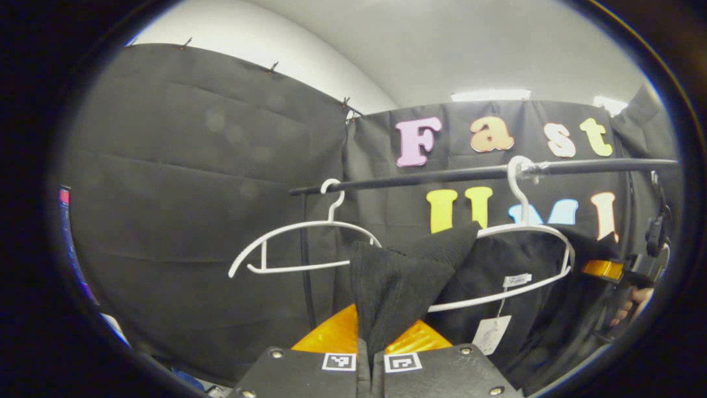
Prompt: Of pixel [469, 86] and the black metal clothes rail located at [474, 173], which is a longer way from the camera?
Response: pixel [469, 86]

Prompt: I'd like the distance from the camera to pixel [364, 88]. I need it in m. Roughly is fine. Number only.
Response: 2.2

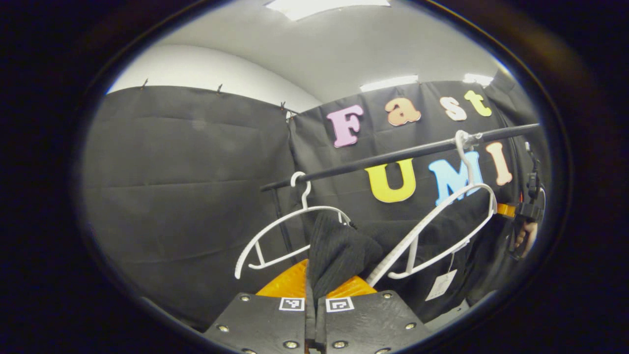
Prompt: Of pixel [210, 253] and the black rail located at [393, 157], which is a longer way from the camera?
Response: pixel [210, 253]

Prompt: I'd like the distance from the camera to pixel [266, 134]. I need it in m. Roughly is fine. Number only.
Response: 1.1

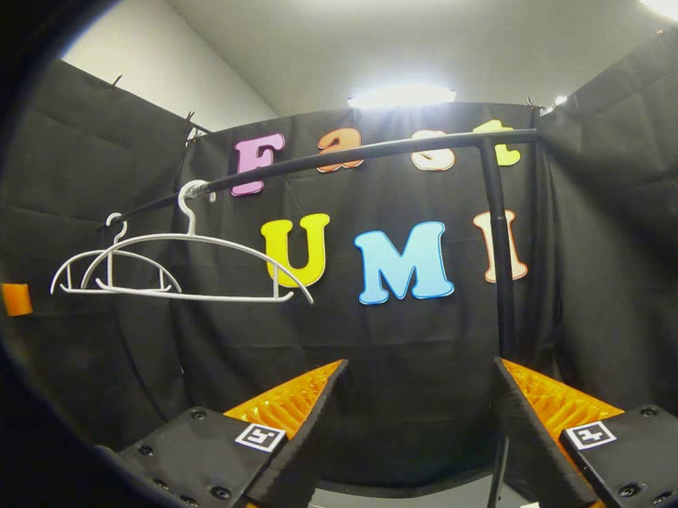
Prompt: Of the rail located at [347, 155] and pixel [428, 272], which is a longer way from the camera?
Response: pixel [428, 272]

Prompt: I'd like the distance from the camera to pixel [468, 220]. I need it in m. Roughly is fine. Number only.
Response: 1.0

